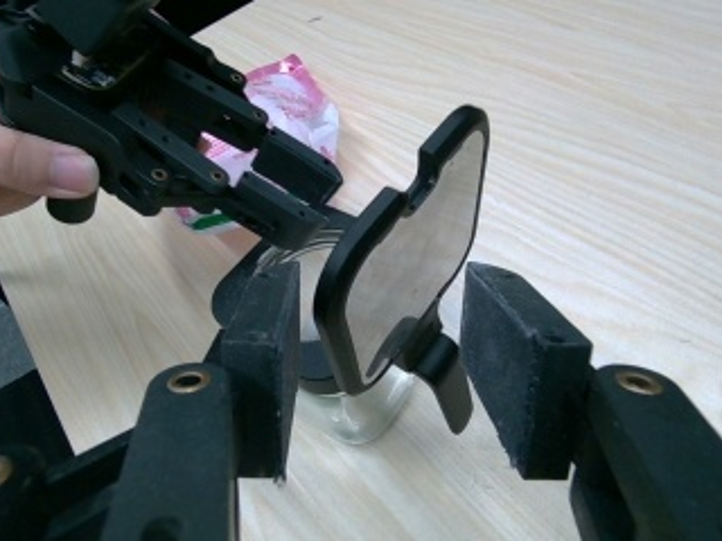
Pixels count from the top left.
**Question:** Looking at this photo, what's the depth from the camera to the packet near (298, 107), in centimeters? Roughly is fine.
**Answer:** 35

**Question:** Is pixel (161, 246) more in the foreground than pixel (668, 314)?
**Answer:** no

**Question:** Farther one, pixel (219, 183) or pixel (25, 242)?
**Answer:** pixel (25, 242)

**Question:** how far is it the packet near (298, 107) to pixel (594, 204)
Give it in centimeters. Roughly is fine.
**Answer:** 21

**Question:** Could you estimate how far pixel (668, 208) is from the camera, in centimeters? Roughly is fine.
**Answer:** 29

